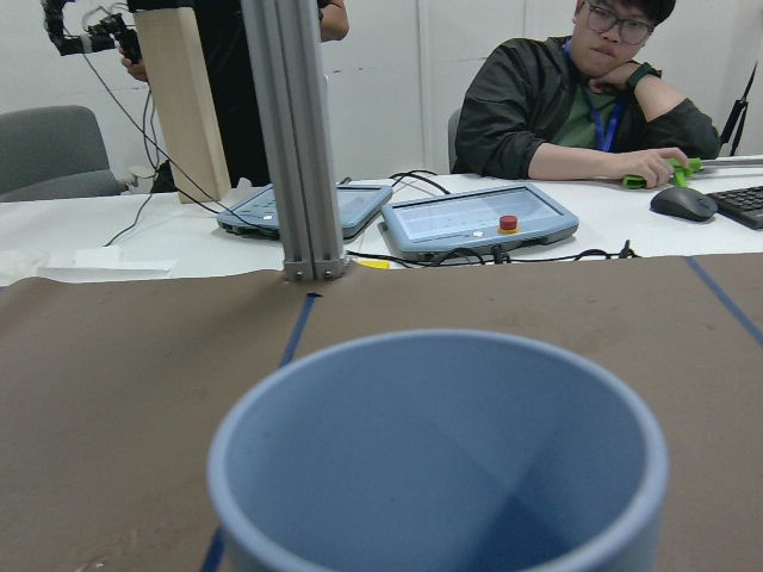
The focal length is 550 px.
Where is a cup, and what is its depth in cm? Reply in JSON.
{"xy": [565, 443], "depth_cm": 15.3}
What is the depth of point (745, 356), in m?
0.437
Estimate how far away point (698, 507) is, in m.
0.319
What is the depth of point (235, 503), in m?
0.116
